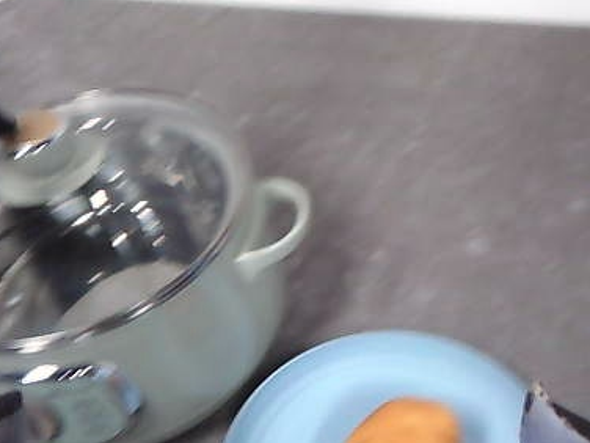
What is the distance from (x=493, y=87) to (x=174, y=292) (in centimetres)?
44.2

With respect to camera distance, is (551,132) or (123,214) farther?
(551,132)

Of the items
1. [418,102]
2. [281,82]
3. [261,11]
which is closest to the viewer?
[418,102]

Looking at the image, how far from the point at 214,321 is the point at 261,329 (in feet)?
0.179

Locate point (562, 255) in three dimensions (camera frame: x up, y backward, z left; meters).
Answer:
(-0.026, -0.535, -0.200)

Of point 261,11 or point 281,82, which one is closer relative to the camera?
point 281,82

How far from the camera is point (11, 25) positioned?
0.985 meters

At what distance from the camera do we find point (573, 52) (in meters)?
0.723

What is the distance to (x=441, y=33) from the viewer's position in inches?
31.11

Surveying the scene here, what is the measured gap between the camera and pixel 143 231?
550 mm

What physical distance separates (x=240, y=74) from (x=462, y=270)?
1.230 feet

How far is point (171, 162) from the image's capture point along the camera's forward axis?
518 millimetres

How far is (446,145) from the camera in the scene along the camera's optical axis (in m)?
0.650

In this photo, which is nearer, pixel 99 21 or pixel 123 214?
pixel 123 214

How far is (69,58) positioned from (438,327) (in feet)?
1.997

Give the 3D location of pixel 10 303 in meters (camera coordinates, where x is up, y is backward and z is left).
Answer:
(-0.059, -0.503, 0.205)

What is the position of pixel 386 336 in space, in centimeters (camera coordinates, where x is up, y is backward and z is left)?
(-7.8, -47.7, -6.2)

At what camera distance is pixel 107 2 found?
993 mm

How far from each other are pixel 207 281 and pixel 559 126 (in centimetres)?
39.2

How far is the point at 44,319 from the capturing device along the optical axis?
1.717ft

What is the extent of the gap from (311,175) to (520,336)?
9.72 inches

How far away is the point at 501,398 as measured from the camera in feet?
1.448

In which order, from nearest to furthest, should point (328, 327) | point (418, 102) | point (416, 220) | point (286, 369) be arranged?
point (286, 369)
point (328, 327)
point (416, 220)
point (418, 102)
